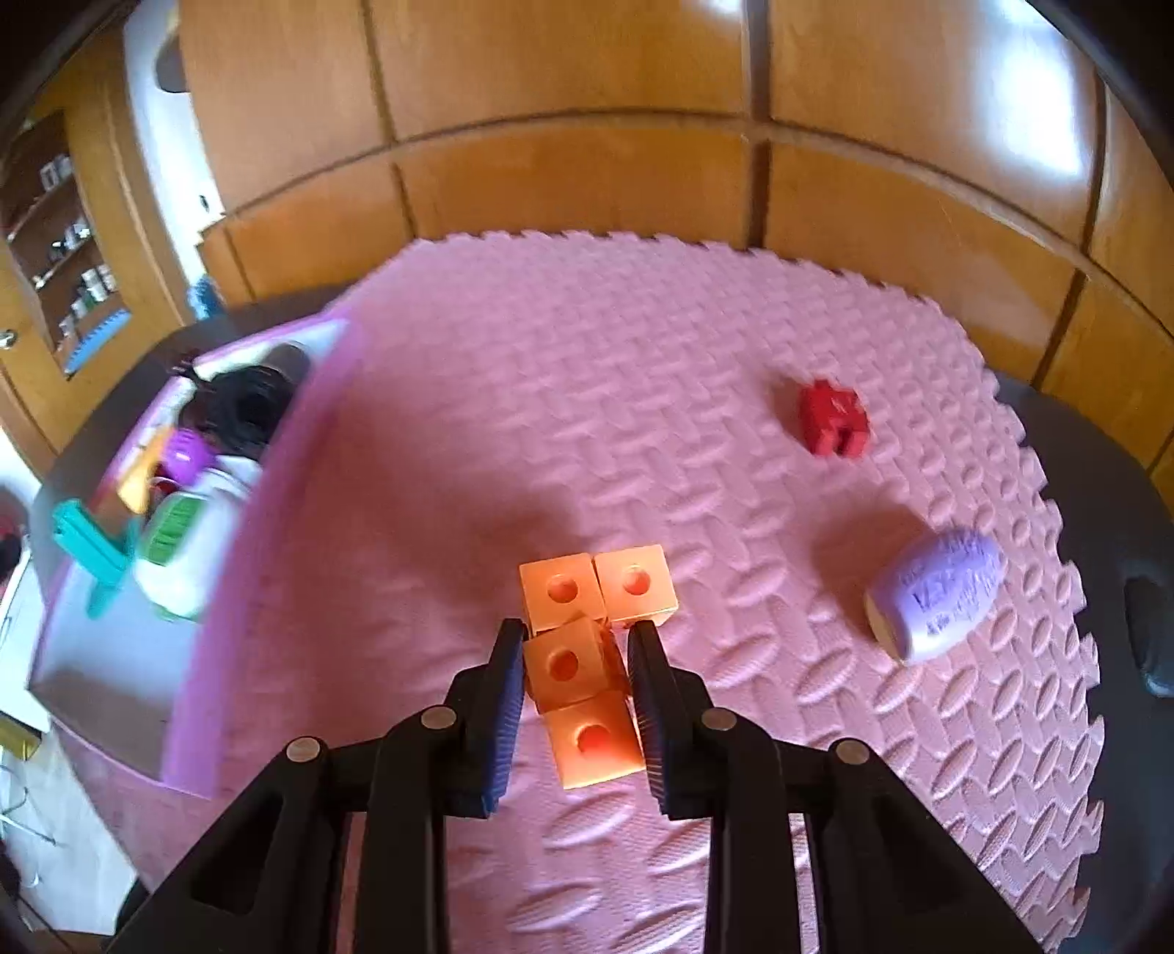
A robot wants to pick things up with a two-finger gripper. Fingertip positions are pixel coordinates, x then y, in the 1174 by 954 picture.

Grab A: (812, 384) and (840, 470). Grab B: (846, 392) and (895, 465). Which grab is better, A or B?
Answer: A

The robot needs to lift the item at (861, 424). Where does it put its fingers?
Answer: [[781, 418], [873, 428]]

